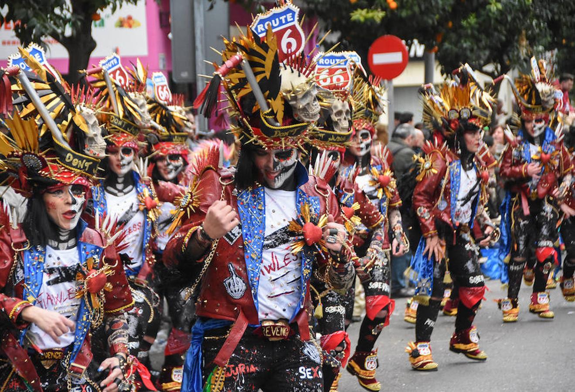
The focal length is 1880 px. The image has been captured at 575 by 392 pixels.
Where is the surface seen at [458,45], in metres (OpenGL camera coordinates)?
(2.73, 2.40, -29.92)

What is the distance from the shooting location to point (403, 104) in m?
61.8

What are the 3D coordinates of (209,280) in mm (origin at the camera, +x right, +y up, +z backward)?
(-367, -396, -8773)

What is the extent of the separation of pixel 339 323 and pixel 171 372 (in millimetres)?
2578

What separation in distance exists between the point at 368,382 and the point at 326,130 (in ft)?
9.61

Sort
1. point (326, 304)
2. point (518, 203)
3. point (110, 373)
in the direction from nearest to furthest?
point (110, 373)
point (326, 304)
point (518, 203)

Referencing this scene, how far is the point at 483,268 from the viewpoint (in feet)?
83.9

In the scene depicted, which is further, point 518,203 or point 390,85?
point 390,85

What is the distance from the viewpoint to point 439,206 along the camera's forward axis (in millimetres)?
16047

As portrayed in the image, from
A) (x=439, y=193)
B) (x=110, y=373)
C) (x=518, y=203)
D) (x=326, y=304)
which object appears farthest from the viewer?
(x=518, y=203)

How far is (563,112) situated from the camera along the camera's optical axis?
23297 mm

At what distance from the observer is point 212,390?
856 cm

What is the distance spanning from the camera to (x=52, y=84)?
9109mm

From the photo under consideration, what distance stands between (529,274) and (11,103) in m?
13.9

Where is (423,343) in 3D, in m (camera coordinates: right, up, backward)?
(1.15, -1.24, -15.87)

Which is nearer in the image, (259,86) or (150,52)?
(259,86)

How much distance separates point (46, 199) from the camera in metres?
8.55

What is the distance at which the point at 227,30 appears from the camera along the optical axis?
59.5 feet

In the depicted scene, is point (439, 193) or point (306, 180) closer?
point (306, 180)

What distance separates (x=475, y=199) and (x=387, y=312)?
2183mm

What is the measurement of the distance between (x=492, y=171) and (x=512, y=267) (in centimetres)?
226

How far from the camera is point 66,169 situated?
28.0 ft

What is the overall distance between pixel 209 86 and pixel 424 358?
8.11 m
